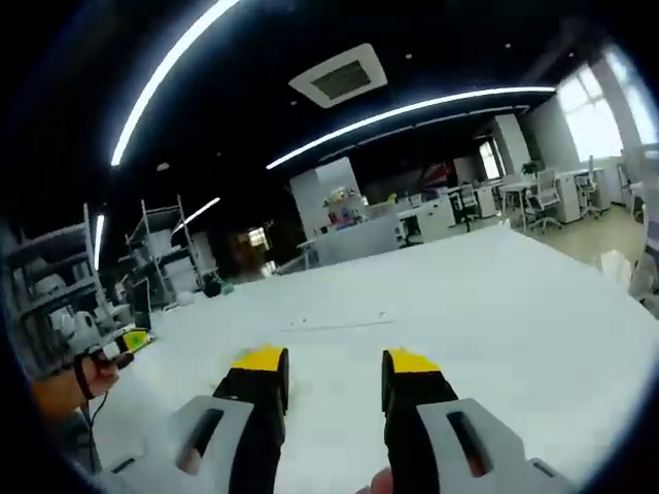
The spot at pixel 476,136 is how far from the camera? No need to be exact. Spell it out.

four hundred fifty-two centimetres

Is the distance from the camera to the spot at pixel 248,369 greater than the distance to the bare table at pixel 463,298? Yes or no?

no

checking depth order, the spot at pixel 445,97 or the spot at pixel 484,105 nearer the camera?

the spot at pixel 445,97

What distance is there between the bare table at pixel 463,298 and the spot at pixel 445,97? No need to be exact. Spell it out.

three hundred ninety-six centimetres

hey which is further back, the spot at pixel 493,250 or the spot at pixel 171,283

the spot at pixel 171,283

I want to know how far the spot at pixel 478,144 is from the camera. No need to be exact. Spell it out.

four hundred fifty-six centimetres

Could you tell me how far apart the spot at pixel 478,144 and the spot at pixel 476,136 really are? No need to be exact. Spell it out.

twenty-five centimetres

